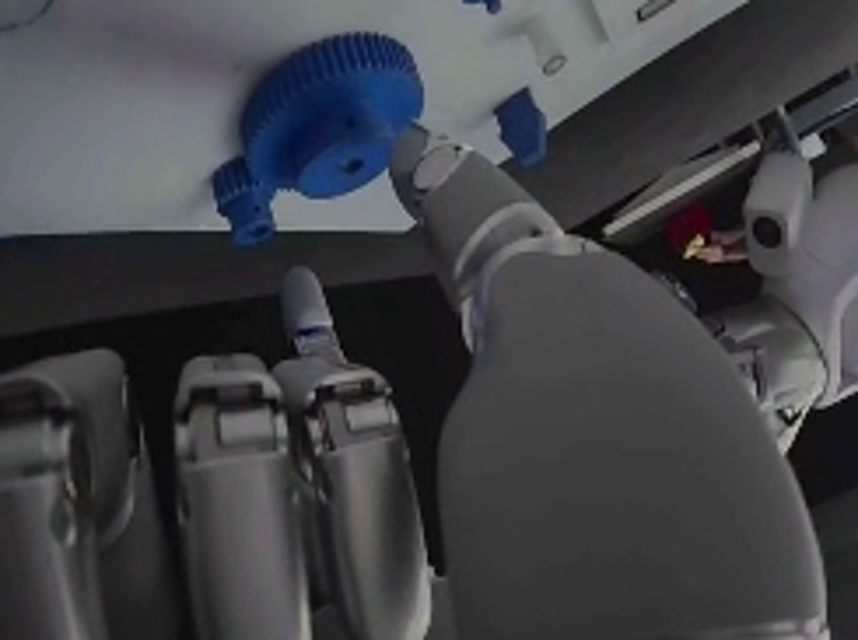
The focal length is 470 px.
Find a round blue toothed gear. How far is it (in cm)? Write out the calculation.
Pixel: (327, 120)
Endpoints: (247, 154), (417, 81)
Apparent size = √((417 - 247)² + (154 - 81)²) = 185 px
Real size ≈ 5.5 cm
Distance from the camera = focal length × real size / apparent size = 470 × 5.5 / 185 = 14.0 cm
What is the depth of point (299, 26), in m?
0.11
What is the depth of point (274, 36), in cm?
10.9
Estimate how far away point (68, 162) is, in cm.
10.4
